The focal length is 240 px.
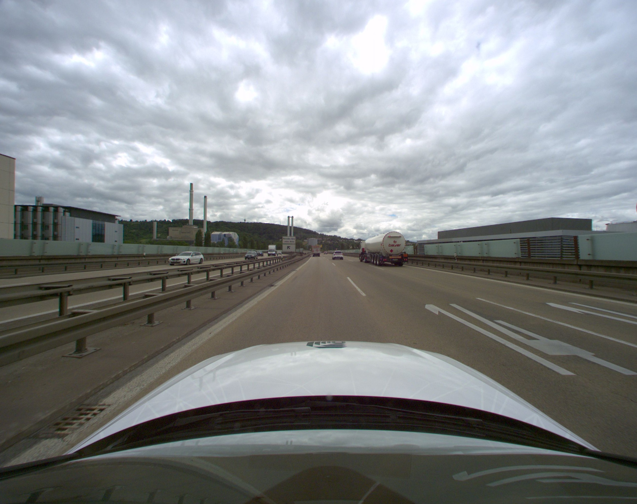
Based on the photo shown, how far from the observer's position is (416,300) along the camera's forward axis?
7376 millimetres

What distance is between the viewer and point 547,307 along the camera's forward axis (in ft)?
20.8

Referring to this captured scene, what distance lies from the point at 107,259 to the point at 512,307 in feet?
92.3

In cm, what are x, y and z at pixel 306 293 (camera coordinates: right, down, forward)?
(-61, 156, 868)

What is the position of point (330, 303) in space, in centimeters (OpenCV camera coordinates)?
(22, 153, 704)

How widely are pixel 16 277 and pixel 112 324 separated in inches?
671

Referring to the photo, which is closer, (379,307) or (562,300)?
(379,307)

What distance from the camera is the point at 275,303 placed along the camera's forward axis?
7.08m

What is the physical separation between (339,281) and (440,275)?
659 centimetres

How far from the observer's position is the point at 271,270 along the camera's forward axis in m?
15.5

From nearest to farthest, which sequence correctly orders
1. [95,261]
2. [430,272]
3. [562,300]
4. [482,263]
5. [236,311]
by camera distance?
[236,311] < [562,300] < [482,263] < [430,272] < [95,261]

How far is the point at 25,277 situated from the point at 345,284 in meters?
18.2

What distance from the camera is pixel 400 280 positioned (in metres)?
12.5

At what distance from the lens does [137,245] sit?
2438 centimetres

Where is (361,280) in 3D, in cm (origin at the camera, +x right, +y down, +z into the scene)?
(202, 155, 1260)

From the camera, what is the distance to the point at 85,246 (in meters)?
18.9

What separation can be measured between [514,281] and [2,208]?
169 ft

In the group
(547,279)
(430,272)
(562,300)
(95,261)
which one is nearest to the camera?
(562,300)

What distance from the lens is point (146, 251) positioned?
25897 millimetres

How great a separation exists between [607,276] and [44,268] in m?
28.5

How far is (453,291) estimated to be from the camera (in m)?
8.96

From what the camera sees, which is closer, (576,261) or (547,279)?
(576,261)

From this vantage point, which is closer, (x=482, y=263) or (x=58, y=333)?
(x=58, y=333)
